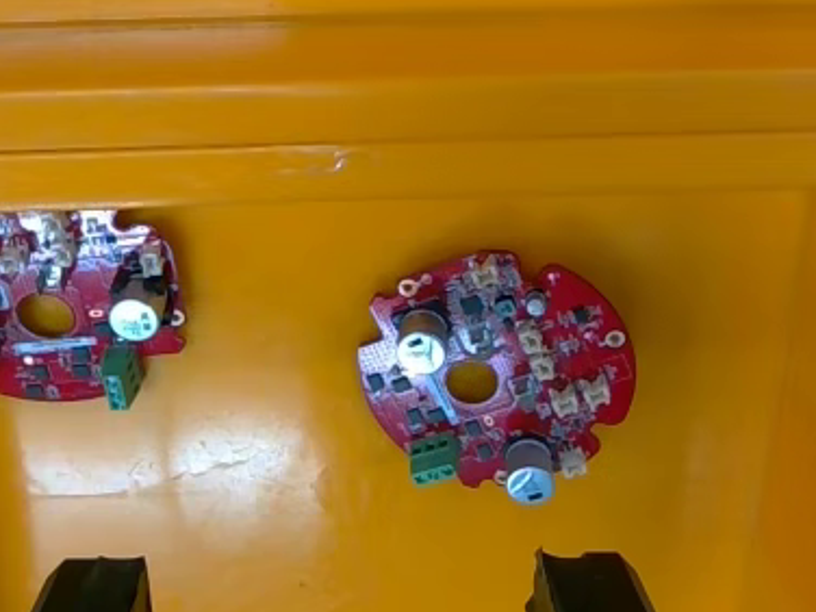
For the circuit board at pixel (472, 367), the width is 9.1 cm.
